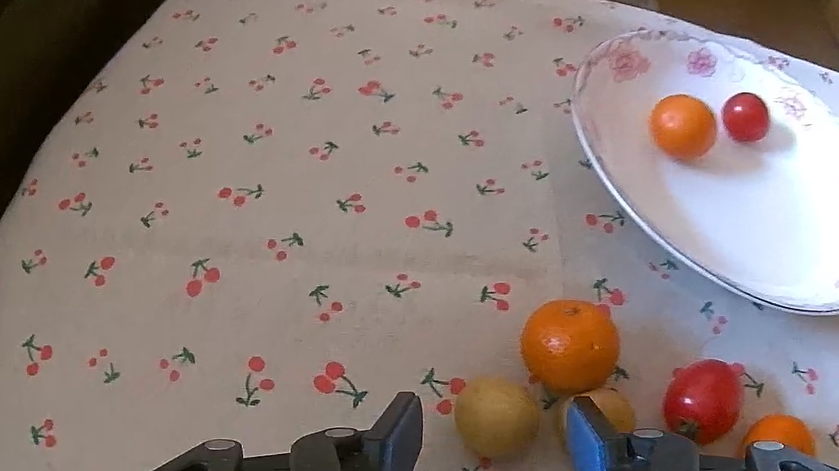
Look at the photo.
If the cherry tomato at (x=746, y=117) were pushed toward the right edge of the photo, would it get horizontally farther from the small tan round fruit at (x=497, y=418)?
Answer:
yes
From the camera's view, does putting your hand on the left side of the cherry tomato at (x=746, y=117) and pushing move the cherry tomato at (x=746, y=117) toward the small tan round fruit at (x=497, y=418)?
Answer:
no
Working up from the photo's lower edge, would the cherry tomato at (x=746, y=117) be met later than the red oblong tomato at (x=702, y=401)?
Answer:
yes
